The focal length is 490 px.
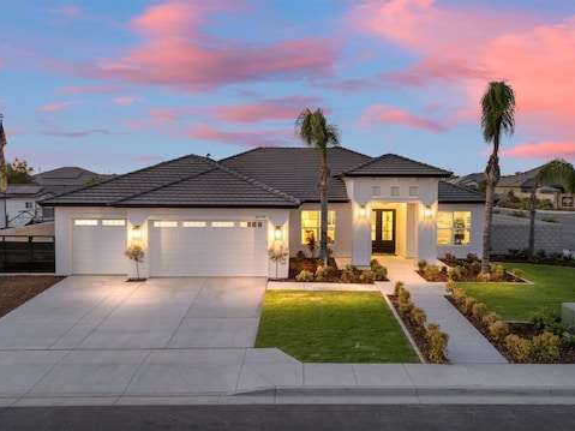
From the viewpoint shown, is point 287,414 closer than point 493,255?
Yes

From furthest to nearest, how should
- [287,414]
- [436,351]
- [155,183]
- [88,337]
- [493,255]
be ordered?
[493,255] → [155,183] → [88,337] → [436,351] → [287,414]

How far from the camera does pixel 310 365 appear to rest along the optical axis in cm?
965

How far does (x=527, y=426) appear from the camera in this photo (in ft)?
24.2

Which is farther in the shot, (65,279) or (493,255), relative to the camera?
(493,255)

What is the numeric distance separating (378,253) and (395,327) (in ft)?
39.8

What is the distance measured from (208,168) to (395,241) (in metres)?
9.90

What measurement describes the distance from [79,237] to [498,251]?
19.6 metres

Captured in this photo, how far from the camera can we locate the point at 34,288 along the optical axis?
16846mm

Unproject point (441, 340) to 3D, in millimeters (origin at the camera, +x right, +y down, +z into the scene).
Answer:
(3110, 2525, 9744)

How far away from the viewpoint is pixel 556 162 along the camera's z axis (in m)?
22.1

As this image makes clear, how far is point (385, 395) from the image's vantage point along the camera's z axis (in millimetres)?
8540

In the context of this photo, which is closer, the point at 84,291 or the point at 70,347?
the point at 70,347

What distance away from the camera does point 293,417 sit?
7727 mm

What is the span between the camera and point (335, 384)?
28.7 feet

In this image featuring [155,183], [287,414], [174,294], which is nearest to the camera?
[287,414]

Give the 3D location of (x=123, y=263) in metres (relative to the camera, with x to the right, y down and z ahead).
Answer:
(-6.32, 1.85, 18.96)

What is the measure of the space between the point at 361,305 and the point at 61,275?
1170 cm

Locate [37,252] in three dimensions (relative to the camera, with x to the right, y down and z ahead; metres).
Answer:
(-9.63, 1.44, 19.13)

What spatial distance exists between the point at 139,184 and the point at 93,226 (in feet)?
8.26

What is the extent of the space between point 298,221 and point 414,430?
15864 mm

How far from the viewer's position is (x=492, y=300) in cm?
1509

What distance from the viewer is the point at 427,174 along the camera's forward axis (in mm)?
20281
